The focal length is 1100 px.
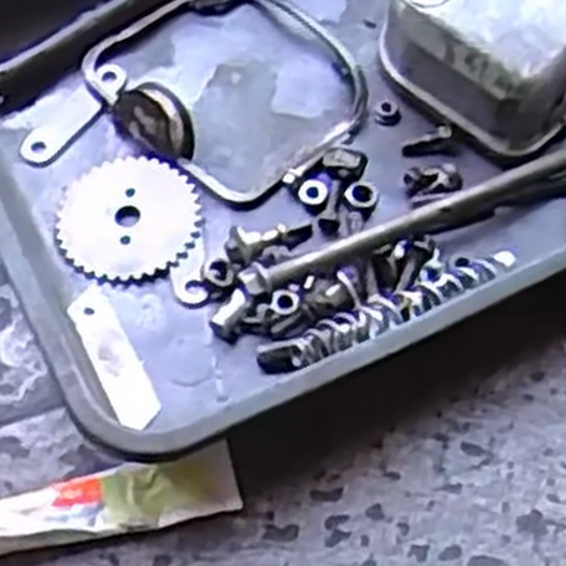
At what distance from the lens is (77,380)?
40.7 centimetres

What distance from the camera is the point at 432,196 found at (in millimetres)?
492

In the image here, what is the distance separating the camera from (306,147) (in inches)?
20.06

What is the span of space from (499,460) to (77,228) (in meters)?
0.208

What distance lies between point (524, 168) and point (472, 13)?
7.3 cm

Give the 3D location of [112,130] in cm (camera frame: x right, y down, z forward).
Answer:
(-8.1, -7.3, 52.6)

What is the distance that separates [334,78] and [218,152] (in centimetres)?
7.2

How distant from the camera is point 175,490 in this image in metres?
0.436

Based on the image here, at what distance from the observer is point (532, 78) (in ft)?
1.565

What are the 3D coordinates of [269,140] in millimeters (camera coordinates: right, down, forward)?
(-6, -67, 517)

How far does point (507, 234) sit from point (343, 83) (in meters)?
0.110

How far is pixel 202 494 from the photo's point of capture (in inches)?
17.17

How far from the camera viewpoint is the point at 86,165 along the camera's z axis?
515mm

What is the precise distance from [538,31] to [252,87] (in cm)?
13.9

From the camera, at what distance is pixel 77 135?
52.4 centimetres

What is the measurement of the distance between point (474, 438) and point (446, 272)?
0.231ft

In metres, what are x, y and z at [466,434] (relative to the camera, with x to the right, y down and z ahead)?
(0.074, 0.061, 0.448)

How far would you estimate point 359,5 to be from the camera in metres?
0.565
